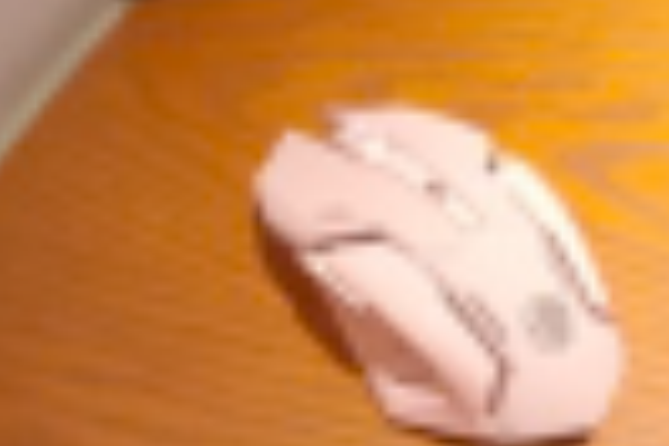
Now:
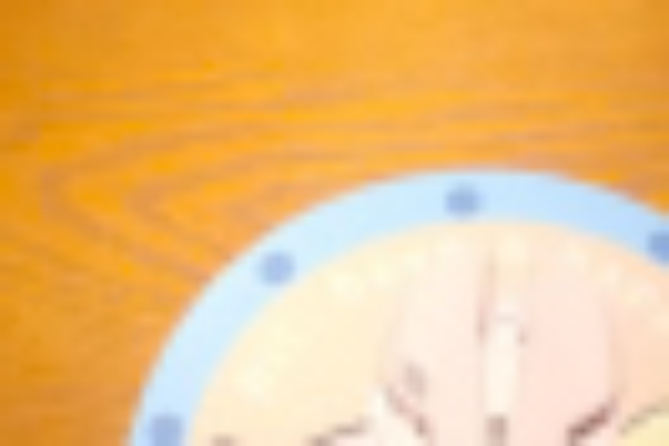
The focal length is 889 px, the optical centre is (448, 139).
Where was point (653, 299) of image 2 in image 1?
out of view
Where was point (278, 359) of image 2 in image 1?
out of view
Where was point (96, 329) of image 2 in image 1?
out of view
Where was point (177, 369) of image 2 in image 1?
out of view
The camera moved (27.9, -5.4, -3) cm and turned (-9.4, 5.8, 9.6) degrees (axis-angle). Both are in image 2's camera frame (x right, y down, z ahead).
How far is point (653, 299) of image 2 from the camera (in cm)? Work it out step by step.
In image 1: out of view, so can't triangulate
Estimated depth ≈ 27.7 cm
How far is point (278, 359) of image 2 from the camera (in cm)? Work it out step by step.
In image 1: out of view, so can't triangulate
Estimated depth ≈ 26.8 cm
